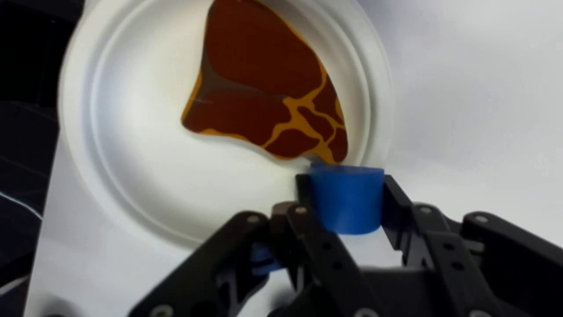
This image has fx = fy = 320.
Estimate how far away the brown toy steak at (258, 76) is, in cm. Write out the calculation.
Real size ≈ 7.1 cm
Endpoints: (201, 62), (338, 97)
Size in pixels = √((338 - 201)² + (97 - 62)²) = 141 px
Depth = focal length × real size / size in pixels = 320 × 7.1 / 141 = 16.1 cm
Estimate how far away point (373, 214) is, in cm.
14.9
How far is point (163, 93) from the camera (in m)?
0.169
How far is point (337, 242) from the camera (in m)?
0.098
